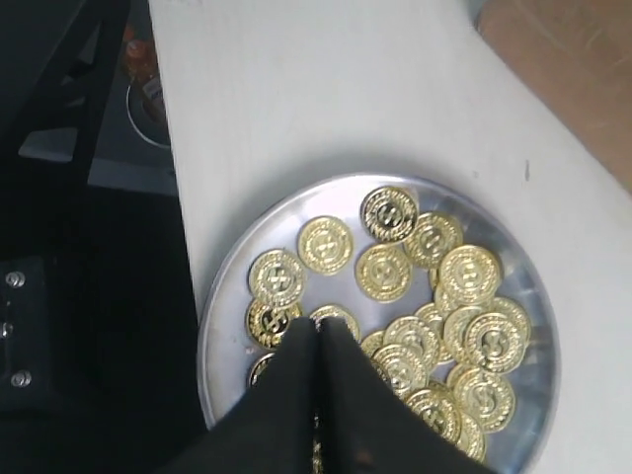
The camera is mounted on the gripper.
Q1. For the gold coin at <326, 241> to end up at the silver plate at <227, 353>, does it shift right or left?
A1. Left

Q2. With respect to the picture, does the gold coin at <326, 241> head down or up to reach the silver plate at <227, 353>?
A2. Down

Q3. Do you think the gold coin at <326, 241> is too wide for the gripper fingers if they open to 0.08 m?
A3. No

